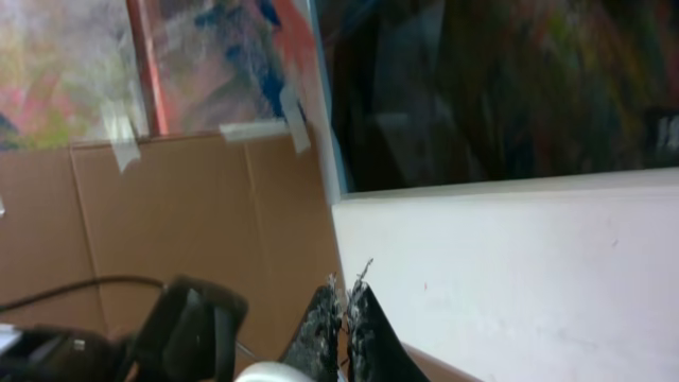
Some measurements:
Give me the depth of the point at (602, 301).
45.6 centimeters
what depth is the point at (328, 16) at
103.9 centimeters
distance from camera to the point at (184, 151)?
87.0 centimeters
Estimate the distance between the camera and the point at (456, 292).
67.7 centimeters
